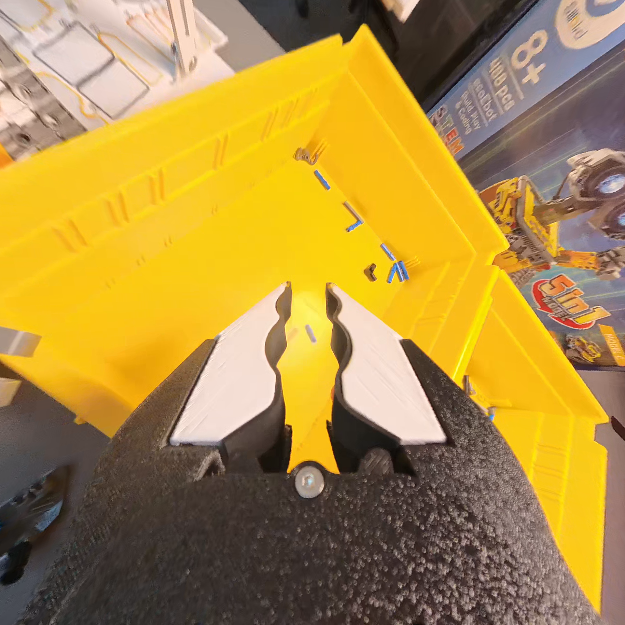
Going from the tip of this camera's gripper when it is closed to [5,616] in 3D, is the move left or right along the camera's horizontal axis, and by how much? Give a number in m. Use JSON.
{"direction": "left", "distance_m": 0.153}

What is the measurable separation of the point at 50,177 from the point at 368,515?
0.14 metres

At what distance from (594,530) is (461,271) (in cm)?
24.6

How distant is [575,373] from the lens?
0.836 feet

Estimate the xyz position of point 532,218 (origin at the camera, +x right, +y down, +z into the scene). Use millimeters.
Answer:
(206, -87, 245)

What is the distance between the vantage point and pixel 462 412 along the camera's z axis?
0.228 feet

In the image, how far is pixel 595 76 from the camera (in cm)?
18.3

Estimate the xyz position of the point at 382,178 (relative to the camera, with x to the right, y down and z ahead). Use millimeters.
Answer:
(68, -130, 254)

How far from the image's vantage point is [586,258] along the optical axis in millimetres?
230

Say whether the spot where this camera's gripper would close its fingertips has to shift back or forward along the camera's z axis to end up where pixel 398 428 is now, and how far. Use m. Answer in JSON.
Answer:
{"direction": "back", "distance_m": 0.087}

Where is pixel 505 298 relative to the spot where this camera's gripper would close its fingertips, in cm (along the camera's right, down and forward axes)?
(17.5, 0.1, 8.5)

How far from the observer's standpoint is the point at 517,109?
0.22 meters

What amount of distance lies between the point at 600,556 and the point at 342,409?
31.5cm

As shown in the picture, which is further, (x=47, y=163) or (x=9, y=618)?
(x=9, y=618)

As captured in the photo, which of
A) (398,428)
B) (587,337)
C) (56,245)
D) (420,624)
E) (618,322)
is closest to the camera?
(420,624)

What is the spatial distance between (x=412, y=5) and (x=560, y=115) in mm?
198

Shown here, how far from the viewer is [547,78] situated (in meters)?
0.20

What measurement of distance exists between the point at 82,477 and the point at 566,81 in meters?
0.42

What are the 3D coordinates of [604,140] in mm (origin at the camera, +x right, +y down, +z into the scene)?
(215, -126, 193)

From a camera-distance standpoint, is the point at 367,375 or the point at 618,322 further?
the point at 618,322

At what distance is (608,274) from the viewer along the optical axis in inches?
8.84

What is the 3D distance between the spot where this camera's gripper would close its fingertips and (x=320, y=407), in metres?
0.13

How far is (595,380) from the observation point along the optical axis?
0.38m

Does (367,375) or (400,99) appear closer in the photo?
(367,375)

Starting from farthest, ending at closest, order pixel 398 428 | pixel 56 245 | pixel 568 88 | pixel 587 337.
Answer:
1. pixel 587 337
2. pixel 568 88
3. pixel 56 245
4. pixel 398 428

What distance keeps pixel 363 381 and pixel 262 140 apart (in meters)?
0.19

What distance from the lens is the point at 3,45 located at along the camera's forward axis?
0.12 meters
